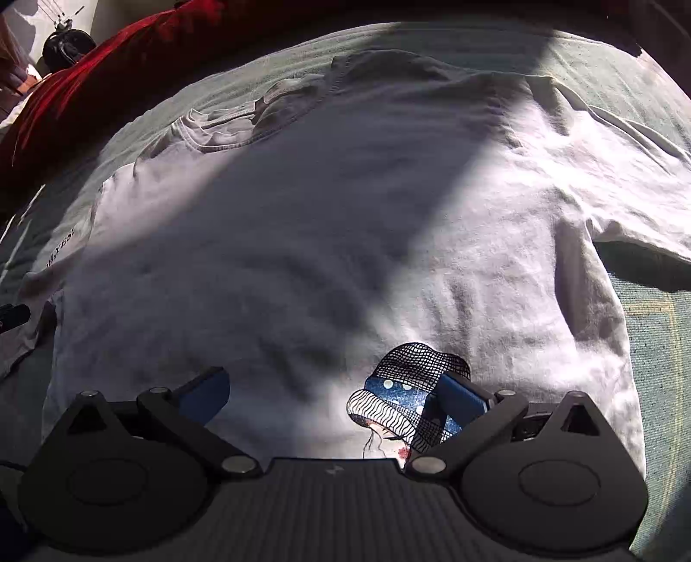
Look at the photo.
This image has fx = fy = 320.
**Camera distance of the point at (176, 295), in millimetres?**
Depth: 197 millimetres.

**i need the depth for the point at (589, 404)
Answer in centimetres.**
I'd estimate 7 centimetres.

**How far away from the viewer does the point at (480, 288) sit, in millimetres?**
I'd say 145 millimetres.

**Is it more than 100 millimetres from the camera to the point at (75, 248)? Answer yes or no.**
Yes.

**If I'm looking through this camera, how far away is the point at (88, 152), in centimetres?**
Roughly 43 centimetres.

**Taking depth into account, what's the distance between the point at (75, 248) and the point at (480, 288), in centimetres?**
approx 41 centimetres

